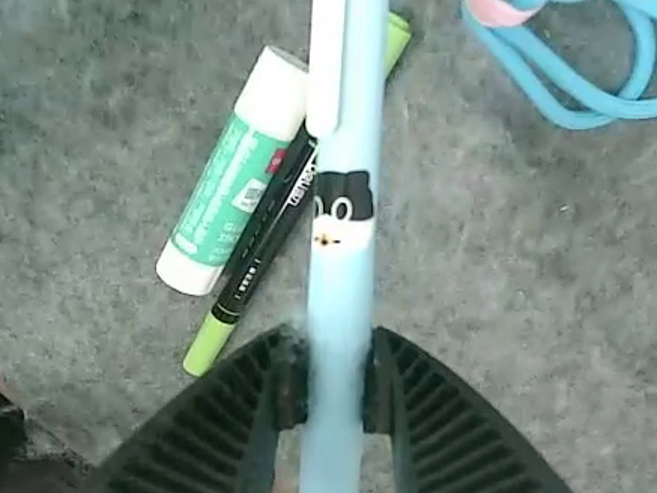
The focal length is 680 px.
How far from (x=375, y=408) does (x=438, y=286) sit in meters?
0.12

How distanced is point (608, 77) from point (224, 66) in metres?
0.12

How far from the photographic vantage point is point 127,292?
0.814ft

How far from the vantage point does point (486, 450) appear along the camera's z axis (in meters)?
0.10

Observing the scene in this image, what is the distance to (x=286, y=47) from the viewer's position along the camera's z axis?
8.45 inches

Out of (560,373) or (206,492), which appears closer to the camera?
(206,492)

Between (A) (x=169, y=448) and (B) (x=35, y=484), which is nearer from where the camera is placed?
(A) (x=169, y=448)

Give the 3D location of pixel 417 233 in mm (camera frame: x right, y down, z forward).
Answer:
(30, -4, 231)

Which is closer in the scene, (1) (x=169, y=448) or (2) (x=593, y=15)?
(1) (x=169, y=448)

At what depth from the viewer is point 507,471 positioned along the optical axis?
3.62 inches

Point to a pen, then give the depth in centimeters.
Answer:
[349,104], 12.2 centimeters

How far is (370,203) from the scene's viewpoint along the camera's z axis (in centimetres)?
12.5

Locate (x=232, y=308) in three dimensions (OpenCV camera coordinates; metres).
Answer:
(-0.033, 0.022, 0.238)

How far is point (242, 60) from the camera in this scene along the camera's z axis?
0.22 metres

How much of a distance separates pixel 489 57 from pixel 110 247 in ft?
0.47

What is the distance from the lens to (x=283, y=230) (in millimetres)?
227

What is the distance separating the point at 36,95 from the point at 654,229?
8.22 inches

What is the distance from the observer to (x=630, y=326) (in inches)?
9.29
